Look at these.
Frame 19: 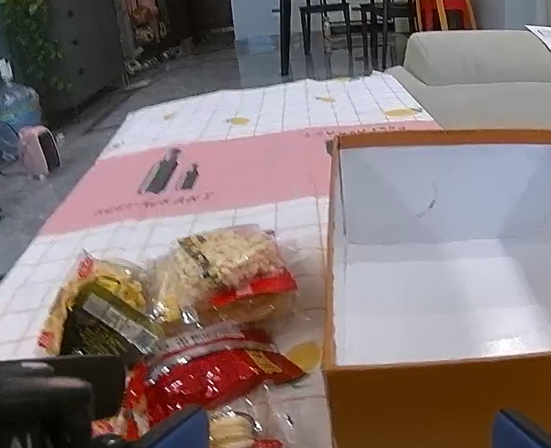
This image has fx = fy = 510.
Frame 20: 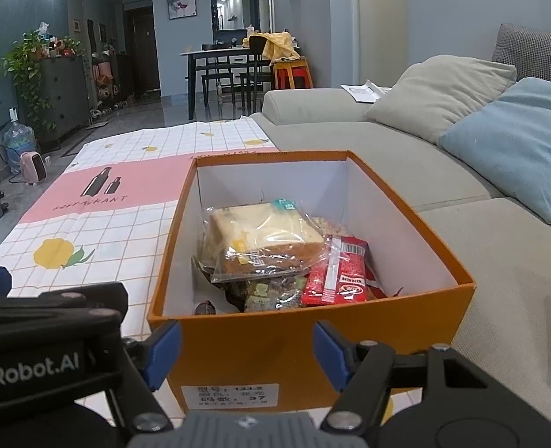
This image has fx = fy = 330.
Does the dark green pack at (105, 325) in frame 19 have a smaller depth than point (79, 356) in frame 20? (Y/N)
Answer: N.
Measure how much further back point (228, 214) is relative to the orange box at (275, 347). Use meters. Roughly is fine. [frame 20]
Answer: Around 0.17m.
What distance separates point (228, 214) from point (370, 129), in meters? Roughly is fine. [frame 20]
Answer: Around 0.71m.
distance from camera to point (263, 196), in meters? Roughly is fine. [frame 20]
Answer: Around 0.42m.
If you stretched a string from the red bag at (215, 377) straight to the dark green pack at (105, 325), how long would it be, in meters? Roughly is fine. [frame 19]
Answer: Around 0.09m.
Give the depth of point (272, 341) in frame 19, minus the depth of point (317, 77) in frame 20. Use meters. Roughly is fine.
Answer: -2.22m.
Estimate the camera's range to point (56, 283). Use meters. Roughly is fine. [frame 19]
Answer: Around 0.49m.
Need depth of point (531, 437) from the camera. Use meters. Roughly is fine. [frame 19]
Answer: Around 0.09m.
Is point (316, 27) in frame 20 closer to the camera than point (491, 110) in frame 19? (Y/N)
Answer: N.
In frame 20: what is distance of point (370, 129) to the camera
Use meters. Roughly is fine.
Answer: Around 0.92m.
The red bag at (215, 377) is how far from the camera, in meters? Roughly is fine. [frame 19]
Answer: Around 0.31m.
